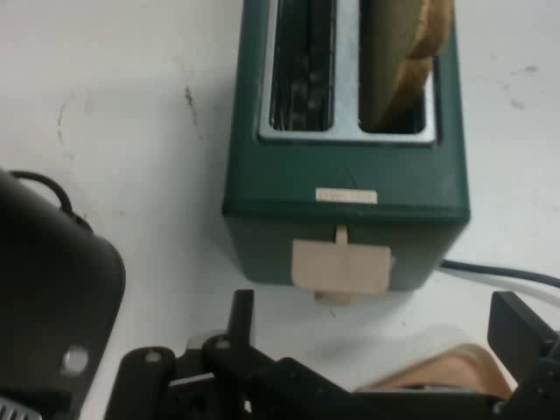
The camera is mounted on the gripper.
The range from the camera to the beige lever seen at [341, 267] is 0.28 m.
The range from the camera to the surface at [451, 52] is 0.30 m.
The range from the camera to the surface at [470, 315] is 0.40 m.
